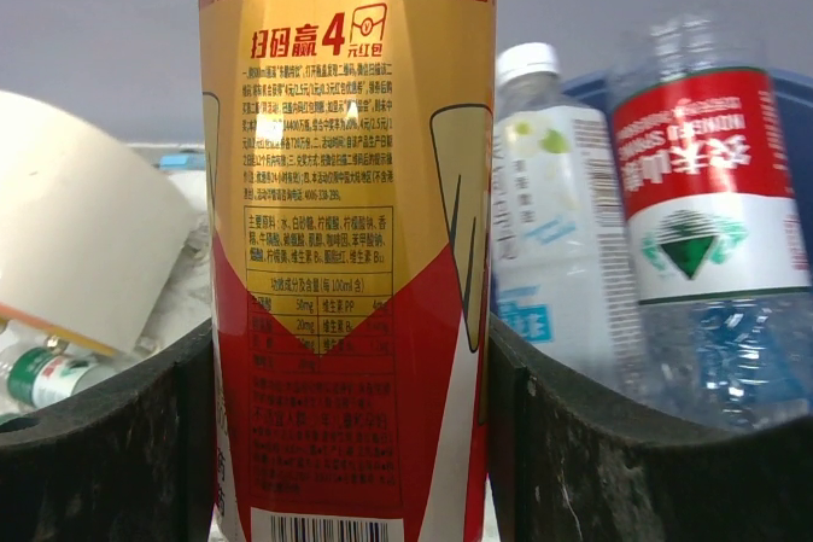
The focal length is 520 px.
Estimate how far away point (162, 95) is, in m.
0.61
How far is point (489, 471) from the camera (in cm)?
12.5
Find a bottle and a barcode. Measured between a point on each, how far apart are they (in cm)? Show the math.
Bottle: pixel (736, 343), depth ≈ 19.5 cm
Barcode: pixel (597, 168), depth ≈ 23.0 cm
Difference across the image ≈ 8.1 cm
Depth difference = 23.0 - 19.5 = 3.5 cm
Distance = sqrt(difference across the image^2 + depth difference^2) = sqrt(8.1^2 + 3.5^2) = 8.8 cm
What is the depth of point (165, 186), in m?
0.51
